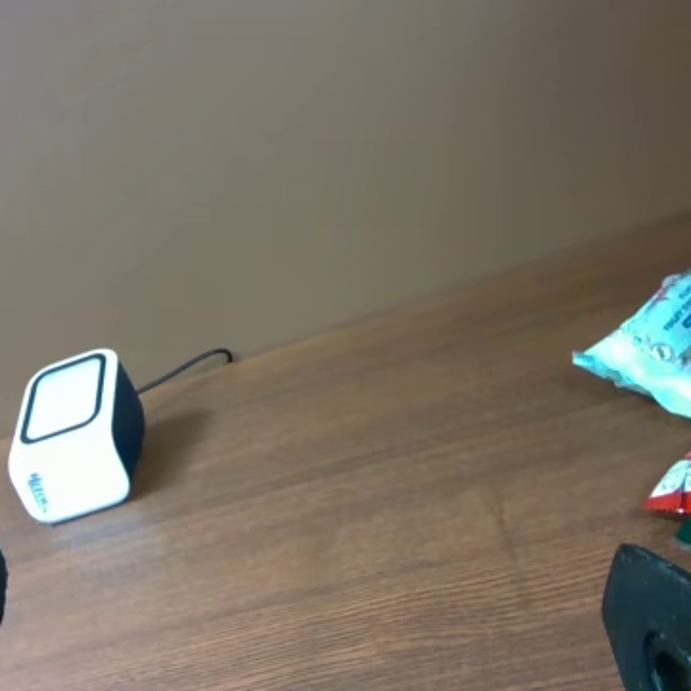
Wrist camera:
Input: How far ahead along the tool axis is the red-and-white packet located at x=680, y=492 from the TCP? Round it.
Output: 7 inches
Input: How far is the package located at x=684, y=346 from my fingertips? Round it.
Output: 14 inches
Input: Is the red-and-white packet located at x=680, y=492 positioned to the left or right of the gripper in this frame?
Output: Right
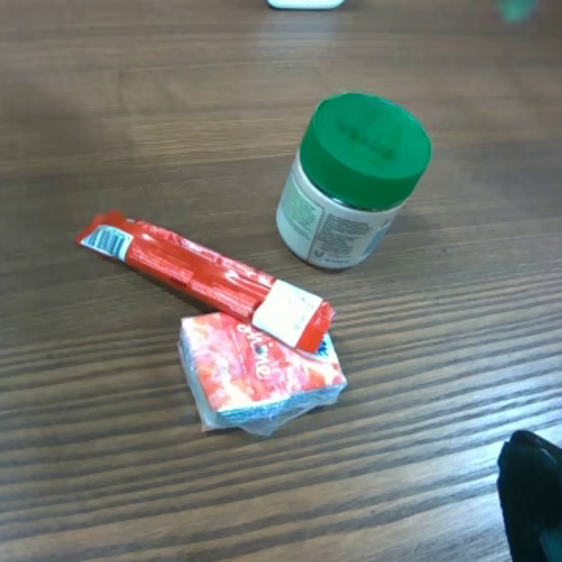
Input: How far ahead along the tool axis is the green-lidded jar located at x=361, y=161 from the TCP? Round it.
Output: 7 inches
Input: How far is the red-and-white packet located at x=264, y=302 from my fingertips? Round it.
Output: 6 inches
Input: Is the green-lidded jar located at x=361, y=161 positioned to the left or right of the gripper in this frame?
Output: Right
